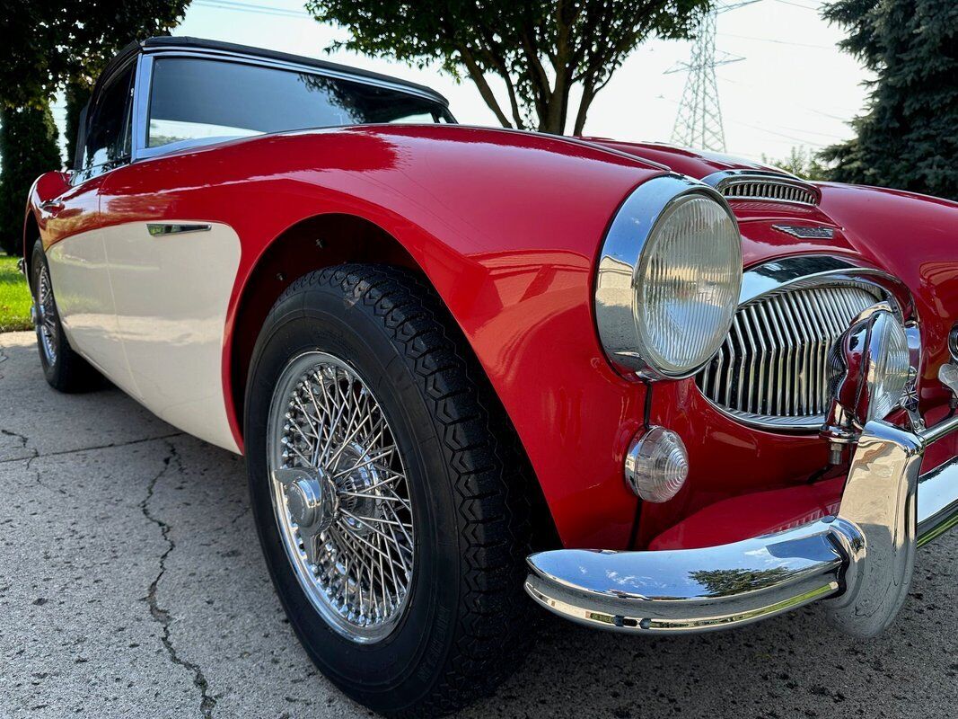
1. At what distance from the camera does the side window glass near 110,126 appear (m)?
3.29
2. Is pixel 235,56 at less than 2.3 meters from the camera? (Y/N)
N
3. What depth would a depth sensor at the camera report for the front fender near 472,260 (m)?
1.80
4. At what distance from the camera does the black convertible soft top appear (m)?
3.08
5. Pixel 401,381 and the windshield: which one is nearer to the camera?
pixel 401,381
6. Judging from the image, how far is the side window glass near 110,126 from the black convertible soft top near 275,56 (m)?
0.61
